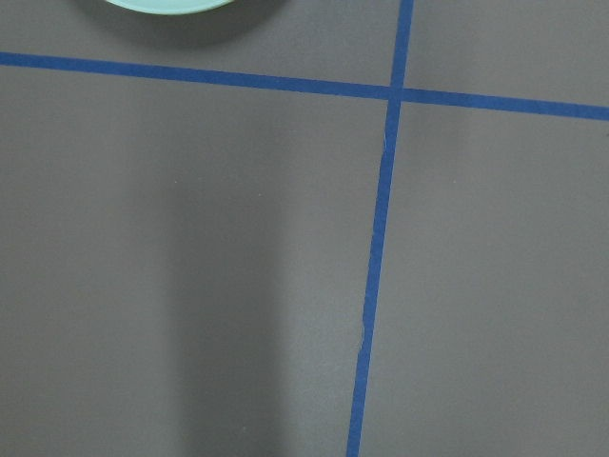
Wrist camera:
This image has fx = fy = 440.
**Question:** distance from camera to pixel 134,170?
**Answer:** 357 millimeters.

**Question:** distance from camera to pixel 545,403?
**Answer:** 357 millimeters.

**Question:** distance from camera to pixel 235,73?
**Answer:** 346 millimeters.

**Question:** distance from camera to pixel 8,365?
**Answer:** 377 millimeters.

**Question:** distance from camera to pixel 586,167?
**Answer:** 340 millimeters.

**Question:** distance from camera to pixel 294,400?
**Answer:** 367 millimeters.

